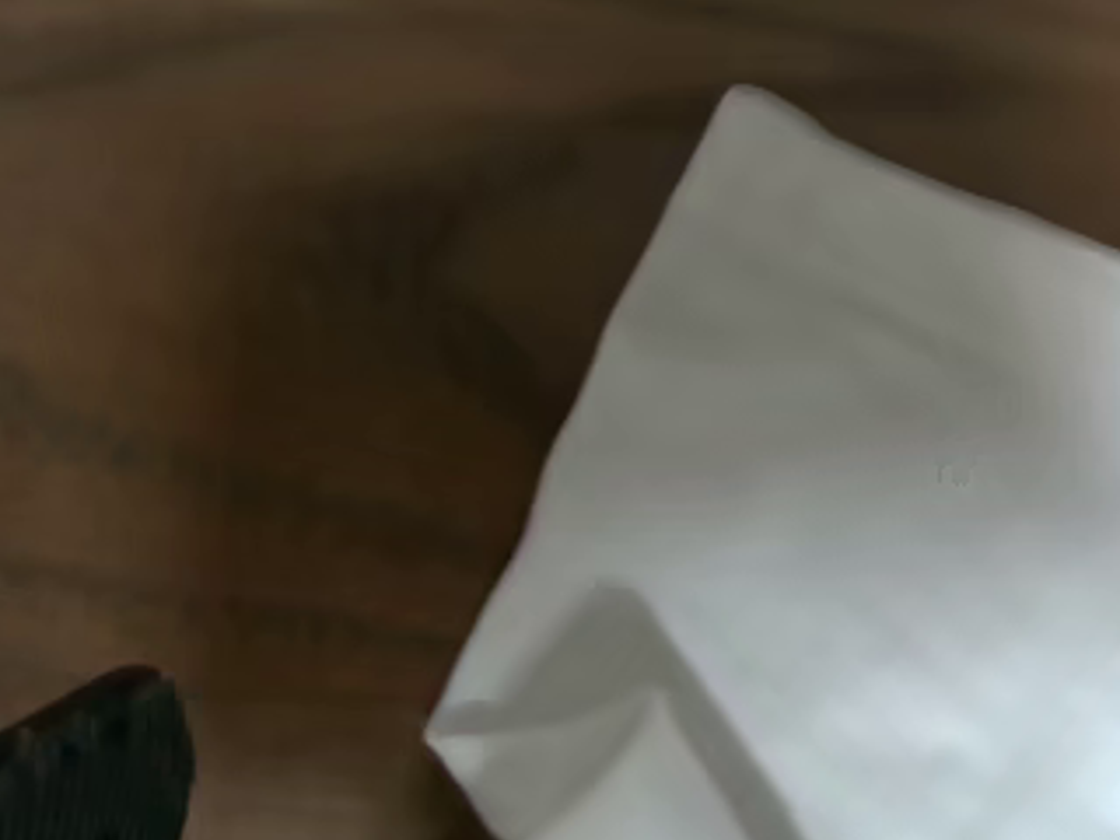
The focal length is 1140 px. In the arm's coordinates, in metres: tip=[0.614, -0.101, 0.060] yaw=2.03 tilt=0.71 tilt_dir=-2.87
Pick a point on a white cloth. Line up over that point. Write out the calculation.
White cloth: at (974, 484)
Going straight down, the gripper lands at: (632, 677)
Error right in the picture ~ 0.051 m
Error up in the picture ~ 0.028 m
Picture right, in the arm's axes = (cos(yaw), sin(yaw)) = (cos(2.03), sin(2.03)) = (-0.443, 0.896)
Picture up, in the arm's axes = (-sin(yaw), cos(yaw)) = (-0.896, -0.443)
Move = error right * picture right + error up * picture up = 0.051 * (-0.443, 0.896) + 0.028 * (-0.896, -0.443) = (-0.048, 0.033) m
Goal = tip + move = (0.614, -0.101) + (-0.048, 0.033) = (0.566, -0.068) m
Length of the move = sqrt((-0.048)**2 + 0.033**2) = 0.058 m
Already lined up (within 0.02 m)? 0.058 >= 0.02, so no
